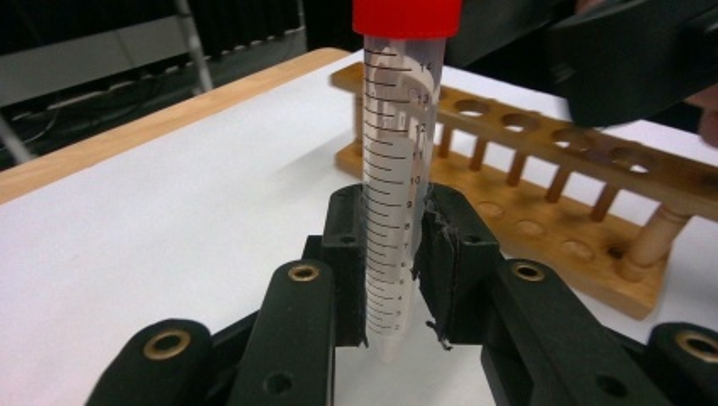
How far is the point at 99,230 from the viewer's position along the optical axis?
272 mm

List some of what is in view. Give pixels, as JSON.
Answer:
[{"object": "red cap", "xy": [407, 17]}]

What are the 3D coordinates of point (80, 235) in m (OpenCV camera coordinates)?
(-0.205, 0.024, 0.268)

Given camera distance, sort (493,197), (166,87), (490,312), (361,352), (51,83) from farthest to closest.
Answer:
(166,87), (51,83), (493,197), (361,352), (490,312)

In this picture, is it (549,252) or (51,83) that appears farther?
(51,83)

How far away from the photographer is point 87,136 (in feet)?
5.085

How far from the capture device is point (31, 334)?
211 millimetres

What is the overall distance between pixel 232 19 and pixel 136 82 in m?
0.647

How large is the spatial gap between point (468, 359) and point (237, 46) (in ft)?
7.903

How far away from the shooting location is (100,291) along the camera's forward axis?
0.232 m

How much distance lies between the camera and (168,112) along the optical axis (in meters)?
0.450

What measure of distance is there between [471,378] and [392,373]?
0.134 ft

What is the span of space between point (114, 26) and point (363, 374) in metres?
2.018

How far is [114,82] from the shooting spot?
1.832m

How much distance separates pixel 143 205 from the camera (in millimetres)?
293

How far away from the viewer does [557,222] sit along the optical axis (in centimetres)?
25.1

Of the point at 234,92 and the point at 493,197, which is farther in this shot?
the point at 234,92

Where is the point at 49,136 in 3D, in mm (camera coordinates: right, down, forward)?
(-1310, -287, 1545)
